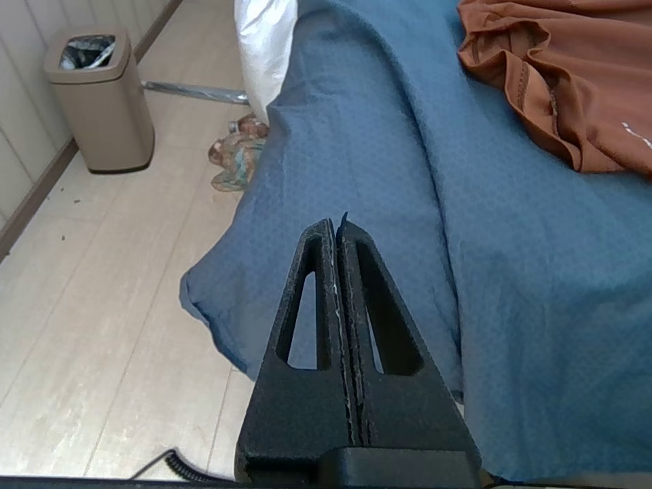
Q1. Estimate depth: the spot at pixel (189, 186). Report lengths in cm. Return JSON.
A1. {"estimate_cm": 114.7}

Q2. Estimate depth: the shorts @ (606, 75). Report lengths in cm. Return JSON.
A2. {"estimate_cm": 43.1}

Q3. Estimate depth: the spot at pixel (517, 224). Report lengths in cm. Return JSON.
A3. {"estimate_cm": 32.8}

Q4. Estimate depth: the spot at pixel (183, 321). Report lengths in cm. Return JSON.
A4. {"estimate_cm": 90.7}

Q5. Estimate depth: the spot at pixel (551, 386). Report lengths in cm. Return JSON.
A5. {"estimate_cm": 36.9}

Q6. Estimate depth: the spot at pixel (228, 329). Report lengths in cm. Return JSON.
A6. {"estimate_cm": 41.4}

